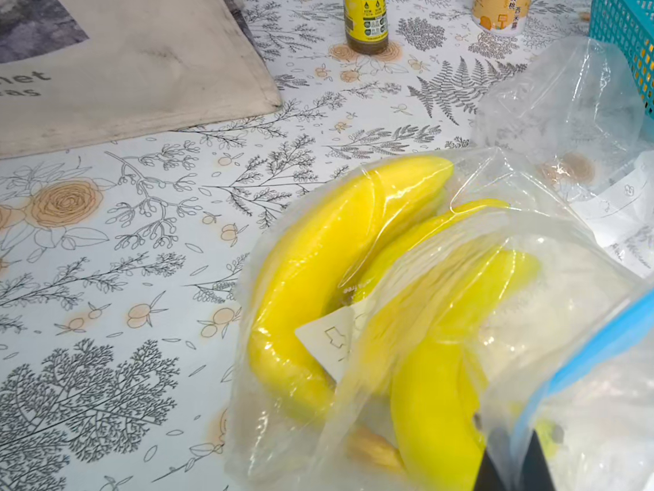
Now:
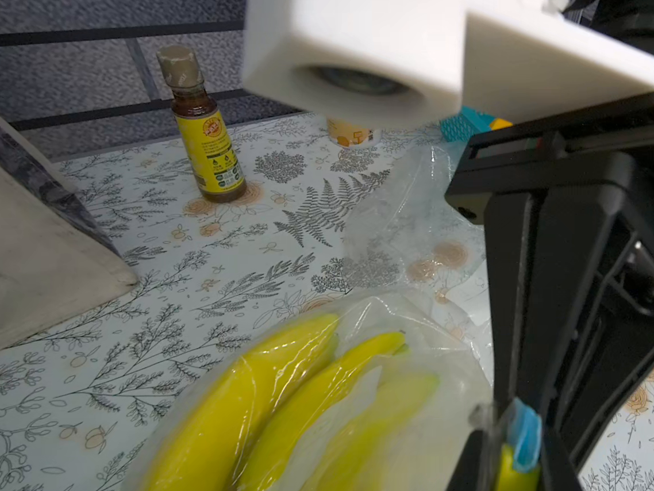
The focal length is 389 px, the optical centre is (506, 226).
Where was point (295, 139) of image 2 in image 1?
[438, 11]
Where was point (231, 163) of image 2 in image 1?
[380, 12]
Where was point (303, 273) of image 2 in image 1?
[427, 143]
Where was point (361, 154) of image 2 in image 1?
[500, 41]
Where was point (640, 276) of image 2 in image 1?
moved
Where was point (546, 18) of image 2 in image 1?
moved
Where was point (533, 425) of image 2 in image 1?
moved
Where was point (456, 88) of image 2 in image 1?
moved
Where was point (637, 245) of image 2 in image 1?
moved
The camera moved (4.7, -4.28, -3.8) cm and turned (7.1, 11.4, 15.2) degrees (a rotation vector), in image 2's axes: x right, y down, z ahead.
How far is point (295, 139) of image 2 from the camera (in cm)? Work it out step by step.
Same point in image 1: (438, 11)
Lens distortion: small, but non-square pixels can throw off triangulation
Depth ≈ 53.6 cm
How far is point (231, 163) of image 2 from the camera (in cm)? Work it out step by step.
Same point in image 1: (380, 12)
Lens distortion: small, but non-square pixels can throw off triangulation
Depth ≈ 41.8 cm
